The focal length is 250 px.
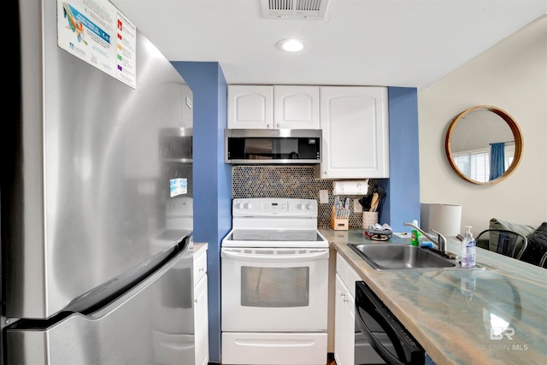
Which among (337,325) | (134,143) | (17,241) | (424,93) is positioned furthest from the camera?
(424,93)

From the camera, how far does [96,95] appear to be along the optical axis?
18.6 inches

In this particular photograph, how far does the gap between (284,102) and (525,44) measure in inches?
115

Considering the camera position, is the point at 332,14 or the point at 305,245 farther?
the point at 305,245

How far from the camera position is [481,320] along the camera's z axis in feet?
2.55

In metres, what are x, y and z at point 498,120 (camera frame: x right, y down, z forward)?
(2.44, -0.68, 2.69)

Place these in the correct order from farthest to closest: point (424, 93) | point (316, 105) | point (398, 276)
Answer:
1. point (424, 93)
2. point (316, 105)
3. point (398, 276)

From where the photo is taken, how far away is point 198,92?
1793 millimetres

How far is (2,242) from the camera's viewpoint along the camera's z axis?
371 millimetres

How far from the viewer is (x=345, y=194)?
2344mm

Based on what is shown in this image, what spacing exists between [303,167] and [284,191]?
306 millimetres

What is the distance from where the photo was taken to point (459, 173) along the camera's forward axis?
2635 millimetres

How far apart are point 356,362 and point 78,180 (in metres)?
1.50

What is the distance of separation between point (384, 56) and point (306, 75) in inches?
22.6

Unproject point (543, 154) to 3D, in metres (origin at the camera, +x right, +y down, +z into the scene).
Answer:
(2.94, -0.31, 2.71)

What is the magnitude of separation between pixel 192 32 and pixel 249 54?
0.38 metres

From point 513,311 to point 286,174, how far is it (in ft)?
5.94

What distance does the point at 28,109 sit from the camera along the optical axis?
368 millimetres

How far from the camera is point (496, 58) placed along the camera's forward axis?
2750 mm

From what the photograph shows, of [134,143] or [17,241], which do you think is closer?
[17,241]

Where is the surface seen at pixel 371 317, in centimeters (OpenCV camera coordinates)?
(44, 60, 110)

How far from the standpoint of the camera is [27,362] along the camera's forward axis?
37cm
